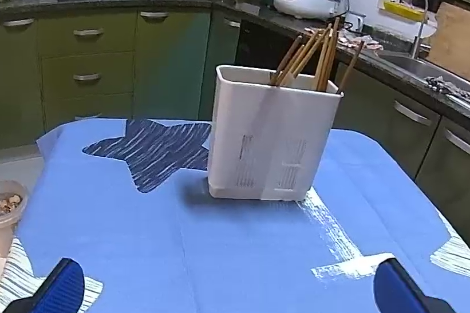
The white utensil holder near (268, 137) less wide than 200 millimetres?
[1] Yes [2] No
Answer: 1
